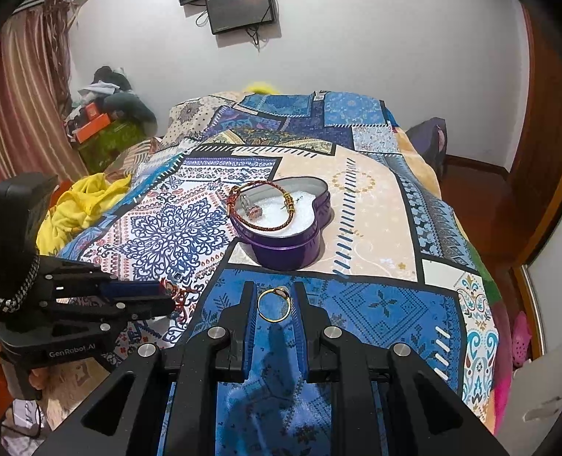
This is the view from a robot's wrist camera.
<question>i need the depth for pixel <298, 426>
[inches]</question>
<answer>Maybe 3.7 in.</answer>
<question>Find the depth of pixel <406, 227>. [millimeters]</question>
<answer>I'd say 196 mm.</answer>
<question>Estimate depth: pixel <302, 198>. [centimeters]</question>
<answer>Depth: 22.4 cm.</answer>
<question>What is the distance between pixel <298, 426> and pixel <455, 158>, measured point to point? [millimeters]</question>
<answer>I get 1932 mm.</answer>
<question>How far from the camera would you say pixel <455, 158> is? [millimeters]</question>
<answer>The depth is 1311 mm.</answer>
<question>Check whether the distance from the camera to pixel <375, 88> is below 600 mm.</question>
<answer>no</answer>
